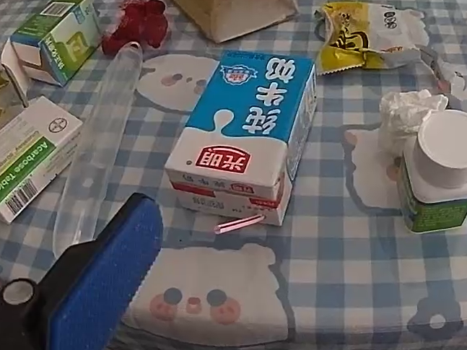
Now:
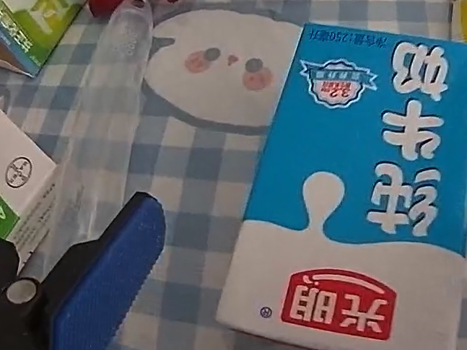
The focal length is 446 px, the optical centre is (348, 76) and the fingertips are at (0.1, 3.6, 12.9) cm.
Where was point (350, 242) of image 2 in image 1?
[232, 136]
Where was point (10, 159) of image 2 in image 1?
[51, 119]
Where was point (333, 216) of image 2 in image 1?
[226, 126]
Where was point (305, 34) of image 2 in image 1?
[225, 54]
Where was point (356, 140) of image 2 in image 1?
[242, 97]
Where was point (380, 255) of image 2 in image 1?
[245, 141]
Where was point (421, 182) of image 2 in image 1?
[270, 113]
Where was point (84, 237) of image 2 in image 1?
[93, 165]
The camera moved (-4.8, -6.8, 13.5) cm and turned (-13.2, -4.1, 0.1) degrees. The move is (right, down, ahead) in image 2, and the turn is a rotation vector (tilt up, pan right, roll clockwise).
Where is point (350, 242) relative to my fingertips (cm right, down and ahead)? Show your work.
In image 1: (232, 136)
Lens distortion: small
Corrected for the turn = (232, 136) rotated by (13.2, 4.1, -0.1) degrees = (266, 33)
Disparity in y = 33 - 242 = -209 px
Pixels from centre = 33 - 76 = -43 px
Depth = (focal length * move down - pixels from centre * move ahead) / disparity = (446 * (-6.8) - (-43) * 13.5) / (-209) = (-3032.8 - (-580.5)) / (-209) = -2452.3 / (-209) = 11.7 cm
Right of the camera ~ 0.1 cm
Down from the camera ~ 4.6 cm
Offset = (right, down, depth) - fingertips = (0.1, 4.6, 11.7) - (0.1, 3.6, 12.9) = (0.0, 1.0, -1.2) cm
Is that point where the fingertips would close? yes
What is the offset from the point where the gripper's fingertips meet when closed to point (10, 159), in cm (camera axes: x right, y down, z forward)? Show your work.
In image 1: (51, 119)
Lens distortion: large, but it mostly cancels out here
Corrected for the turn = (51, 119) rotated by (13.2, 4.1, -0.1) degrees = (94, 17)
Disparity in y = 17 - 159 = -142 px
Pixels from centre = 17 - 76 = -59 px
Depth = (focal length * move down - pixels from centre * move ahead) / disparity = (446 * (-6.8) - (-59) * 13.5) / (-142) = (-3032.8 - (-796.5)) / (-142) = -2236.3 / (-142) = 15.7 cm
Right of the camera ~ -15.3 cm
Down from the camera ~ 3.8 cm
Offset = (right, down, depth) - fingertips = (-15.3, 3.8, 15.7) - (0.1, 3.6, 12.9) = (-15.4, 0.2, 2.8) cm
Is that point where the fingertips would close? no
